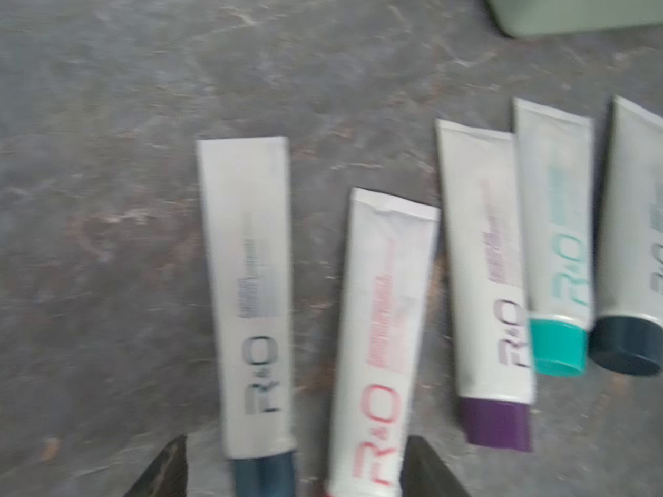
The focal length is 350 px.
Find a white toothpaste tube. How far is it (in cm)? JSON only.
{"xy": [392, 225], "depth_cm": 18.9}
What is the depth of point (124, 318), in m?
0.174
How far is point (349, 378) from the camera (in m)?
0.157
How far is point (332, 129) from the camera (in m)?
0.210
